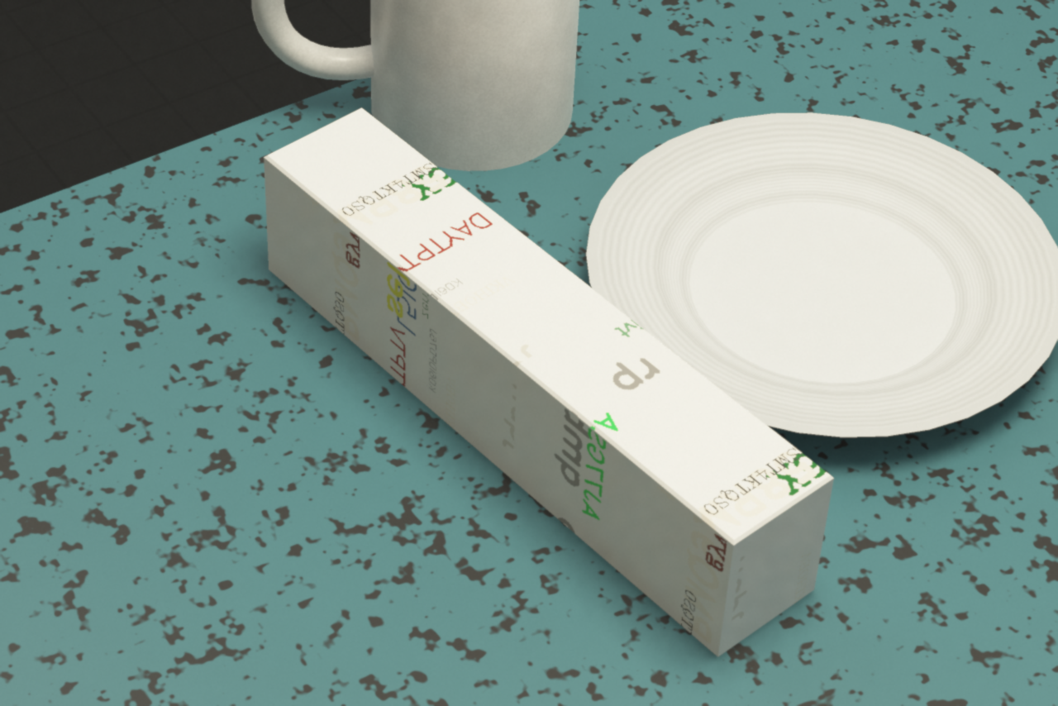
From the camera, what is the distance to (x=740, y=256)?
0.773m

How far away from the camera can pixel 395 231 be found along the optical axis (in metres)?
0.713

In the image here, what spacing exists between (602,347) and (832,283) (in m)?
0.111

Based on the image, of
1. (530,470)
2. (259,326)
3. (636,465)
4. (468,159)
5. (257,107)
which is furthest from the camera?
(257,107)

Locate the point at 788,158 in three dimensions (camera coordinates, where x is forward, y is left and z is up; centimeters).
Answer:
(79.7, -8.1, 6.1)

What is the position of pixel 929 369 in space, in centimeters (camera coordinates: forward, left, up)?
(73.5, -11.5, -0.5)

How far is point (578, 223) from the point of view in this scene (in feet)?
2.582

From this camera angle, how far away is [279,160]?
73.3 centimetres

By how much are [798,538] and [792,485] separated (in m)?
0.017

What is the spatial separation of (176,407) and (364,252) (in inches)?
2.75

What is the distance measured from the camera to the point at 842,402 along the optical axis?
0.720 metres

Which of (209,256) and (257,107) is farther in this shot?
(257,107)

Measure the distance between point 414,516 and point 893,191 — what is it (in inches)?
7.69

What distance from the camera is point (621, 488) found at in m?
0.664

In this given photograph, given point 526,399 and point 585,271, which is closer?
point 526,399

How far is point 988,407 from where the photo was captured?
0.736 m

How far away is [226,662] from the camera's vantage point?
65.9 cm
